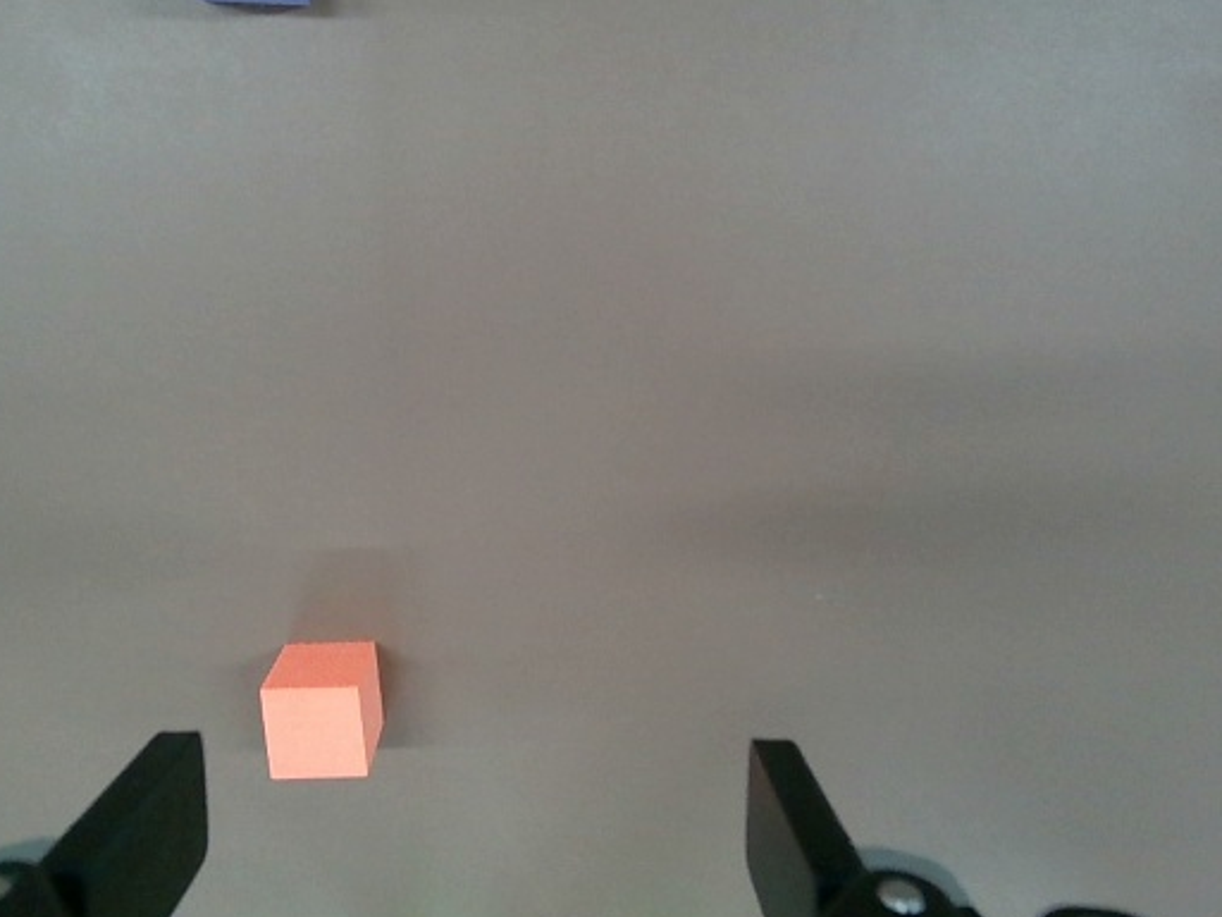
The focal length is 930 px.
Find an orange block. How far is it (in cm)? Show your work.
Location: (318, 696)
Endpoints: (322, 643), (322, 777)
Span in pixels = 777 − 643 = 134 px
True span ≈ 8.2 cm
Depth = focal length × true span ÷ span in pixels = 930 × 8.2 ÷ 134 = 56.9 cm
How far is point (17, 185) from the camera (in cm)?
53.2
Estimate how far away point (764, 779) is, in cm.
14.1
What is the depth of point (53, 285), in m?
0.547
